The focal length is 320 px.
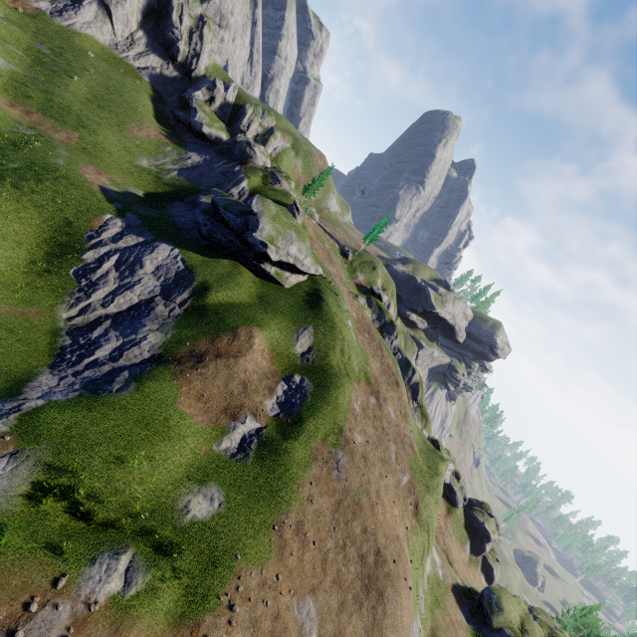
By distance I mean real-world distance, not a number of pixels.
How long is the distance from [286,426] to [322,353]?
10255mm

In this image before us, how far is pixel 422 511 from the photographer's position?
28.2m

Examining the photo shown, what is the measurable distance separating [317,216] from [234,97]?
27.9m

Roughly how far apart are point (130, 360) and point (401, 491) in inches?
982

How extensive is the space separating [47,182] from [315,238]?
34.1 meters

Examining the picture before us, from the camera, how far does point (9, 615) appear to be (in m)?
10.5

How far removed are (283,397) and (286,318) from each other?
9.29 m

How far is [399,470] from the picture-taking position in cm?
2947

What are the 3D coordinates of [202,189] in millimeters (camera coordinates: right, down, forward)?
(-16929, -18818, 46500)

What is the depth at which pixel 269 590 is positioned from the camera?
53.0 ft

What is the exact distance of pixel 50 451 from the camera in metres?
15.5

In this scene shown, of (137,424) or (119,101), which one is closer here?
(137,424)

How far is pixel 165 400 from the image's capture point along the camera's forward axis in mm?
21016

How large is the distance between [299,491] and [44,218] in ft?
110

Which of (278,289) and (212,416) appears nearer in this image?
(212,416)

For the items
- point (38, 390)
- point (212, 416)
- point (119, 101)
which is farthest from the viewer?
point (119, 101)

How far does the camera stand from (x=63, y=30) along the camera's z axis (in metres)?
48.2

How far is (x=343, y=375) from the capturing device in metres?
33.1

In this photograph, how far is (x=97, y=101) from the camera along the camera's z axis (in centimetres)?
4575

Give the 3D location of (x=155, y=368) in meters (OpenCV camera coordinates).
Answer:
(-12.00, 3.71, 23.48)

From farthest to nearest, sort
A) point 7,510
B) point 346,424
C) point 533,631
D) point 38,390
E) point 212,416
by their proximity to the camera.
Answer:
point 533,631
point 346,424
point 212,416
point 38,390
point 7,510

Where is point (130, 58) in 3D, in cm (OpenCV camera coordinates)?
(-3218, -4464, 5462)

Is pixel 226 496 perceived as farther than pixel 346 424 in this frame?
No
